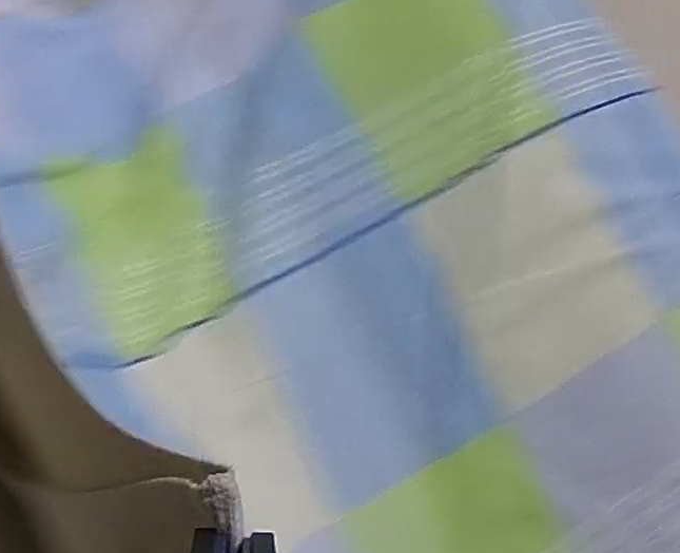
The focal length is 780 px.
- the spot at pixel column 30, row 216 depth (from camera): 17 inches
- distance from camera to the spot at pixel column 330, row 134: 24 inches
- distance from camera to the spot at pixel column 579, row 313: 22 inches
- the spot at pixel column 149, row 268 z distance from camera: 21 inches
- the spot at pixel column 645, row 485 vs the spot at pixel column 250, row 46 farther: The spot at pixel column 250, row 46
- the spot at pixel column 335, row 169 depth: 23 inches
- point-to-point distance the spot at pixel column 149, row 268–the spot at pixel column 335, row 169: 6 inches
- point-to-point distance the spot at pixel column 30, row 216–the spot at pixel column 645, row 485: 18 inches
